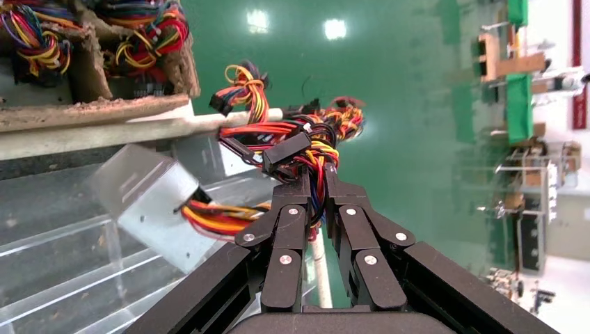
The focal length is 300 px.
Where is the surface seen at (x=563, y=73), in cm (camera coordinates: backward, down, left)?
(-419.2, -135.1, -371.4)

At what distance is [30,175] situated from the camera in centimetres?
38.5

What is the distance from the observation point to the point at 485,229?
4.646 meters

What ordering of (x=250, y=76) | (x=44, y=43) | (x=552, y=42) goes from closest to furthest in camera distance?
(x=44, y=43), (x=250, y=76), (x=552, y=42)

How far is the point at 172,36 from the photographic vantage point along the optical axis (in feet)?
1.212

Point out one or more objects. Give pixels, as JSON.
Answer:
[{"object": "box", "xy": [149, 202]}]

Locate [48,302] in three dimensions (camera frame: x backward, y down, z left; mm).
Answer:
(-400, 176, 330)

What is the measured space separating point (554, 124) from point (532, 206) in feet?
4.356

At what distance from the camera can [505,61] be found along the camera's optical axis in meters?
4.421

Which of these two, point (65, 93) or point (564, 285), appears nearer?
point (65, 93)

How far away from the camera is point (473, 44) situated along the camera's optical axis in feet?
13.454

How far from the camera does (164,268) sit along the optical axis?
0.511 m

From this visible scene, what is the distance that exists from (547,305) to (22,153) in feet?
21.756

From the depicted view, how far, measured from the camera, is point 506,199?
5186mm

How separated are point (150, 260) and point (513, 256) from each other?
21.927 ft

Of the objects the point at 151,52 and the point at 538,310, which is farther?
the point at 538,310

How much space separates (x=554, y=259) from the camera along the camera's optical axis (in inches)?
205.67

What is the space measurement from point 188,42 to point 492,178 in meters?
5.589
